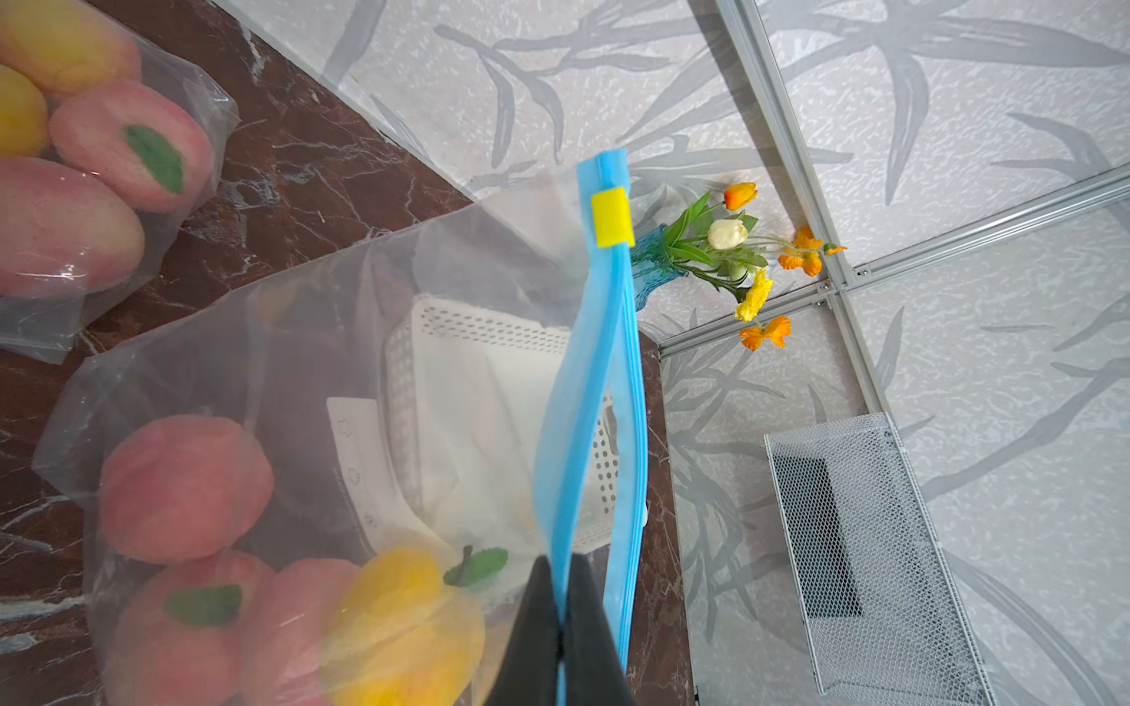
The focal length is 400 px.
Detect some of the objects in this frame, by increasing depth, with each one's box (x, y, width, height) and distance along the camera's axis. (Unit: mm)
red peach: [48, 81, 166, 132]; 256 mm
artificial flower: [707, 219, 42, 32]; 493 mm
artificial flower: [735, 268, 39, 54]; 564 mm
white metal mesh basket: [766, 414, 230, 292]; 577 mm
artificial flower: [724, 182, 33, 29]; 583 mm
blue glass vase: [631, 225, 53, 86]; 617 mm
artificial flower: [739, 316, 53, 35]; 625 mm
artificial flower: [778, 225, 45, 52]; 625 mm

